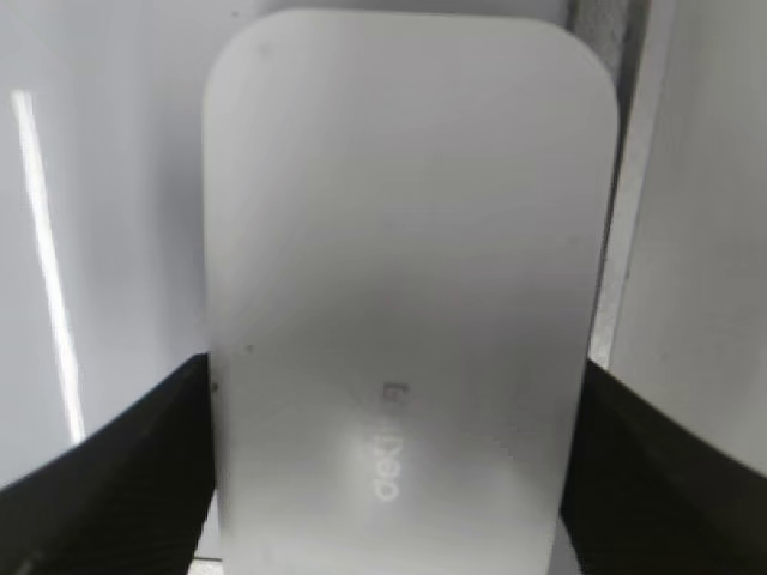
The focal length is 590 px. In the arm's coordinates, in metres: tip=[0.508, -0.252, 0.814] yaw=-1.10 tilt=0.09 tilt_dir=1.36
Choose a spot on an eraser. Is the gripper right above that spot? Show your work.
Eraser: at (402, 301)
Spot straight below the gripper: (380, 389)
Offset right in the picture ≈ 0.004 m
Offset up in the picture ≈ 0.027 m
Picture right, in the arm's axes = (cos(yaw), sin(yaw)) = (cos(-1.10), sin(-1.10)) = (0.454, -0.891)
Picture up, in the arm's axes = (-sin(yaw), cos(yaw)) = (0.891, 0.454)
Move = offset right · picture right + offset up · picture up = 0.004 · (0.454, -0.891) + 0.027 · (0.891, 0.454) = (0.026, 0.009) m
Goal = tip + move = (0.508, -0.252) + (0.026, 0.009) = (0.534, -0.243) m
Distance to move = √(0.026² + 0.009²) = 0.028 m
Lined up (within 0.02 m)? 0.028 ≥ 0.02, so no
